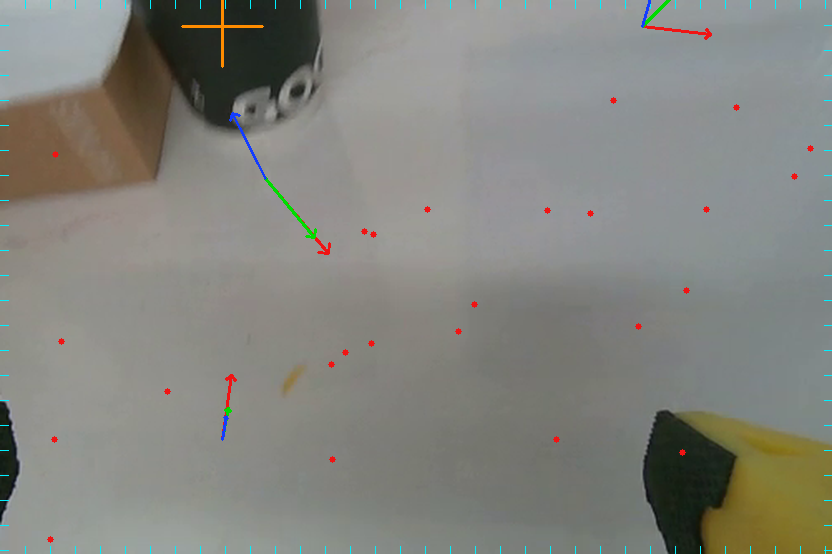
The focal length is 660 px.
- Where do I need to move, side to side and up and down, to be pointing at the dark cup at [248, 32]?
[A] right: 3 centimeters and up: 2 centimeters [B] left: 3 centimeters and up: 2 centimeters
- B
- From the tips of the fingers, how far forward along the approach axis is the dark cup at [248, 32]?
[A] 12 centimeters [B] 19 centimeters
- B
